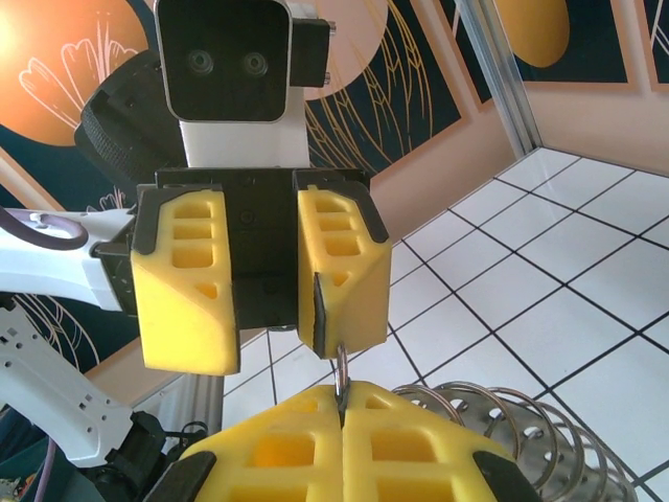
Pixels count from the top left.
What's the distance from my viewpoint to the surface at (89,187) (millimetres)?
approx. 669 mm
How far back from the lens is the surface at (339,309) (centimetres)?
approx. 10.3 cm
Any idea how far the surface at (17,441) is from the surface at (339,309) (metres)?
approx. 0.866 m
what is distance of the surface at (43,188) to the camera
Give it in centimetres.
approx. 65.6 cm
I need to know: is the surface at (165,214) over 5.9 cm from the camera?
yes
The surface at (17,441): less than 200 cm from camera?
yes
